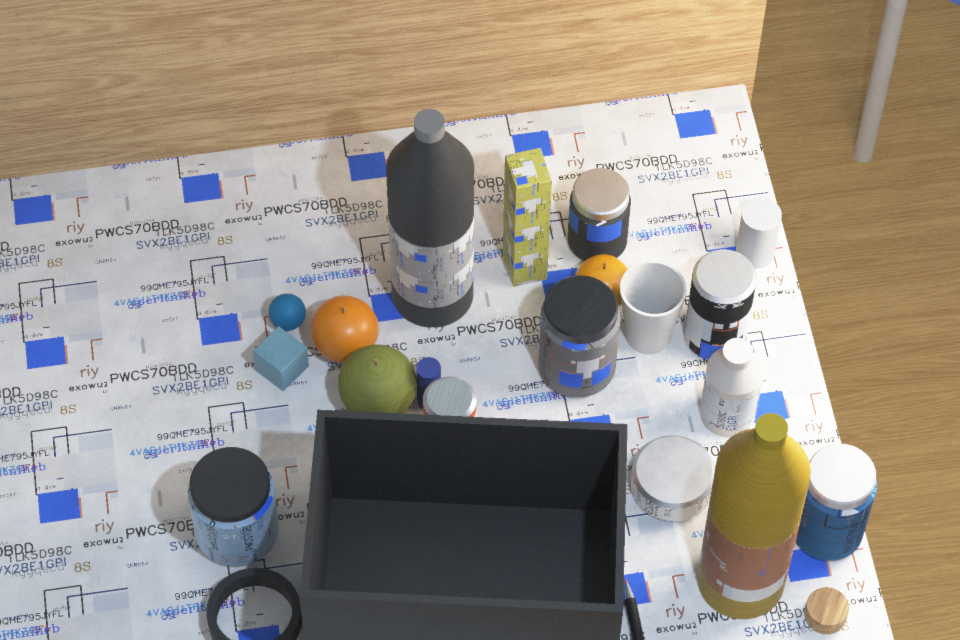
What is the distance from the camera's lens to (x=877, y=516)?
3577 mm

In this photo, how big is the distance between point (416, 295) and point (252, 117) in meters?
0.295

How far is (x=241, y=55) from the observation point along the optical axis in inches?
108.49

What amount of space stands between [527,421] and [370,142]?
0.510 metres

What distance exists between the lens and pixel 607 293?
2.655m

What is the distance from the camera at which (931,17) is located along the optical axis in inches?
158.78

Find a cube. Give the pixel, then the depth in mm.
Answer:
(280, 358), 2707 mm

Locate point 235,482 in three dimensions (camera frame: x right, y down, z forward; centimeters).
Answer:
(-23.9, 15.9, 255.5)

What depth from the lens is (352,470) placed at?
2.611 meters

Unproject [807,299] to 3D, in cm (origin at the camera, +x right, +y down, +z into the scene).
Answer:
(47.1, -3.0, 376.1)

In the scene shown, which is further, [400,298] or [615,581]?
[400,298]

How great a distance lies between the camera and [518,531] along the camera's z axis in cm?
264.4

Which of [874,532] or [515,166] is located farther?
[874,532]

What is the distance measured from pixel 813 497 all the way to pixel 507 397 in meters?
0.360

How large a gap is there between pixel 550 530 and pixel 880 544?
1029 mm

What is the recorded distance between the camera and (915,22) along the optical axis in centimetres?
402.8

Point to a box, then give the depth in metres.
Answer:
[526,216], 2.692 metres

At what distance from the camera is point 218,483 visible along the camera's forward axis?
255.4cm
